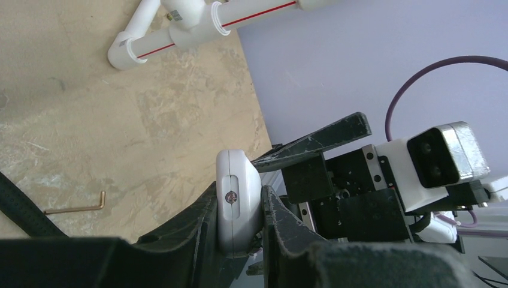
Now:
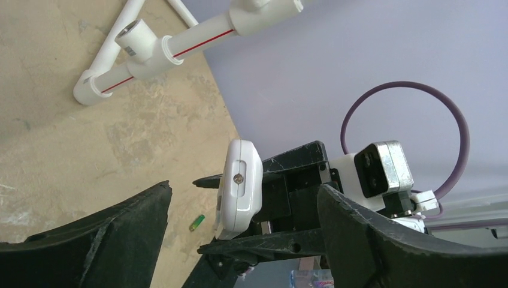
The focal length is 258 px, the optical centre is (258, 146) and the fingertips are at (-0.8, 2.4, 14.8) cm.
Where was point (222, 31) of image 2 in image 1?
[283, 2]
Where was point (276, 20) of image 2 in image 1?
out of view
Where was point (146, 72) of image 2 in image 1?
[189, 41]
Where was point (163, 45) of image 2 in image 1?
[212, 13]
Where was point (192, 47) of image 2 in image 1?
[245, 17]
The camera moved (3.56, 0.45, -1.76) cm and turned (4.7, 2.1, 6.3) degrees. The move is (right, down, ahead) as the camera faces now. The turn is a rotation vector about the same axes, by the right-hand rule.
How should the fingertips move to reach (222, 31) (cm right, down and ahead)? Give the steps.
In image 1: (283, 2)
Lens distortion: small
Corrected for the turn = (283, 2) rotated by (-4.7, -2.1, -6.3) degrees = (259, 28)
Shift in x = 259 − 222 = 37 px
Pixels from centre = 259 − 258 = 1 px
Depth = (focal length × move right − pixels from centre × move ahead) ÷ shift = (258 × 3.56 − 1 × (-1.76)) ÷ 37 = (918.48 − (-1.76)) ÷ 37 = 920.24 ÷ 37 = 24.9 cm
Right of the camera = (x − centre x) × depth ÷ focal length = (222 − 258) × 24.9 ÷ 258 = -3.5 cm
Down from the camera = (y − centre y) × depth ÷ focal length = (31 − 146) × 24.9 ÷ 258 = -11.1 cm
Offset = (right, down, depth) − fingertips = (-3.5, -11.1, 24.9) − (-0.8, 2.4, 14.8) = (-2.7, -13.5, 10.1) cm
Between the fingers? no
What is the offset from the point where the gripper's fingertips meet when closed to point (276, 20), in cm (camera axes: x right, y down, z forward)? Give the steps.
In image 1: out of view, so can't triangulate
Estimated depth ≈ 23.5 cm
Right of the camera = (x − centre x) × depth ÷ focal length = (276 − 258) × 23.5 ÷ 258 = 1.6 cm
Down from the camera = (y − centre y) × depth ÷ focal length = (20 − 146) × 23.5 ÷ 258 = -11.5 cm
Offset = (right, down, depth) − fingertips = (1.6, -11.5, 23.5) − (-0.8, 2.4, 14.8) = (2.4, -13.9, 8.7) cm
Between the fingers? no
